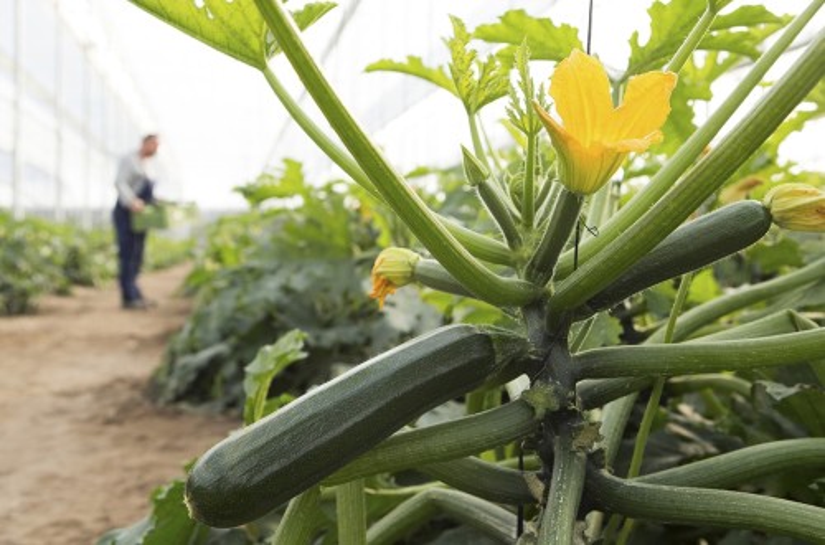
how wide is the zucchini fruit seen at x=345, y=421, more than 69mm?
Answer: no
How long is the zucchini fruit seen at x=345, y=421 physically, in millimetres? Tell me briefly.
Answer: Maybe 200mm.
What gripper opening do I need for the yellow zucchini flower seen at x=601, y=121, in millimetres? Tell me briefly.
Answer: Just about 73mm.
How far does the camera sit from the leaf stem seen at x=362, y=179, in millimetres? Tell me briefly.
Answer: 771mm, roughly.
